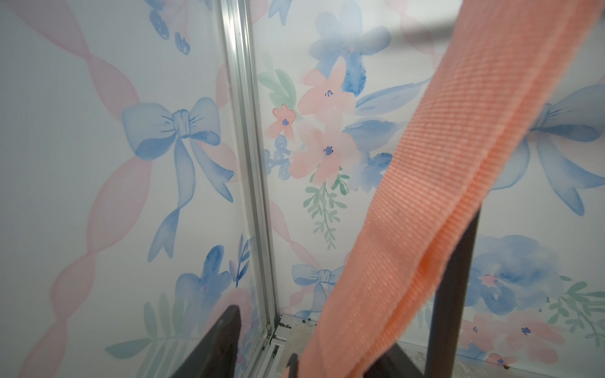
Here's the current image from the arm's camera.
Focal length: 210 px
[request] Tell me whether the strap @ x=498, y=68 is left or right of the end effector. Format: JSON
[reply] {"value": "right"}
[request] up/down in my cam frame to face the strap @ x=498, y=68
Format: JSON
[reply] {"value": "up"}
